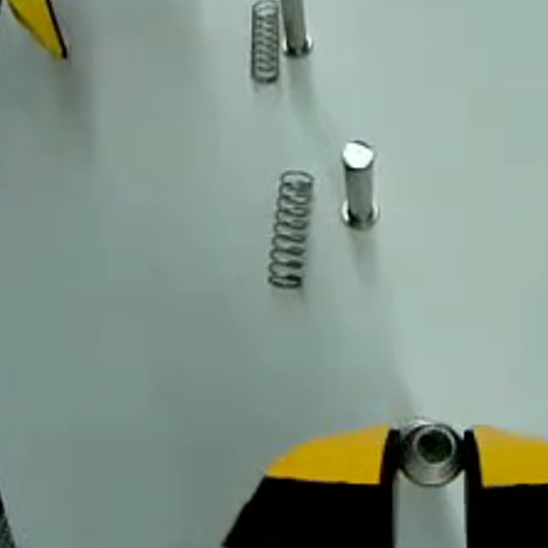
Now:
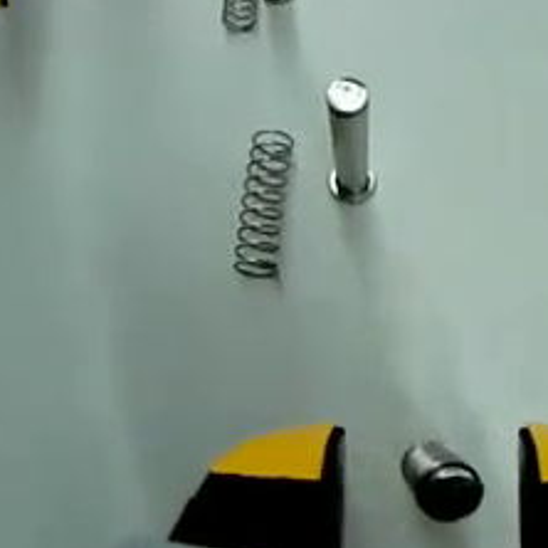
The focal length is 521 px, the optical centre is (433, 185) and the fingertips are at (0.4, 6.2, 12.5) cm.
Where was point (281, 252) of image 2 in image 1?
[305, 267]
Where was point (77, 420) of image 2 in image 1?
[134, 417]
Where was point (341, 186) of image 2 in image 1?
[351, 215]
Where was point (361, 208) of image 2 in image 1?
[368, 233]
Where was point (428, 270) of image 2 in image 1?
[421, 285]
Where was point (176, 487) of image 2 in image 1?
[225, 490]
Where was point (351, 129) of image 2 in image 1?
[361, 179]
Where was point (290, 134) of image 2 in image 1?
[310, 174]
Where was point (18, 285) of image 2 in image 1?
[79, 298]
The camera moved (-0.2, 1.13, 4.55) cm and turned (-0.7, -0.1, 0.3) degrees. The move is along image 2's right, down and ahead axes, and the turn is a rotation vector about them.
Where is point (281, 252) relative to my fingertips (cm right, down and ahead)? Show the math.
In image 1: (305, 267)
Lens distortion: small
Corrected for the turn = (305, 267) rotated by (0.7, 0.1, -0.3) degrees = (307, 261)
Disparity in x = 307 − 281 = 26 px
Pixels from centre = 307 − 433 = -126 px
Depth = (focal length × move right − pixels from centre × move ahead) ÷ disparity = (521 × (-0.2) − (-126) × 4.55) ÷ 26 = (-104.2 − (-573.3)) ÷ 26 = 469.1 ÷ 26 = 18.0 cm
Right of the camera ≈ -5.4 cm
Down from the camera ≈ 2.4 cm
Offset = (right, down, depth) − fingertips = (-5.4, 2.4, 18.0) − (0.4, 6.2, 12.5) = (-5.8, -3.8, 5.5) cm
Between the fingers? no
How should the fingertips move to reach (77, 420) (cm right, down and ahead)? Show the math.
In image 1: (134, 417)
Lens distortion: too large to triangulate
Estimated depth ≈ 14.0 cm
Right of the camera ≈ -12.7 cm
Down from the camera ≈ 8.4 cm
Offset = (right, down, depth) − fingertips = (-12.7, 8.4, 14.0) − (0.4, 6.2, 12.5) = (-13.1, 2.2, 1.5) cm
Between the fingers? no
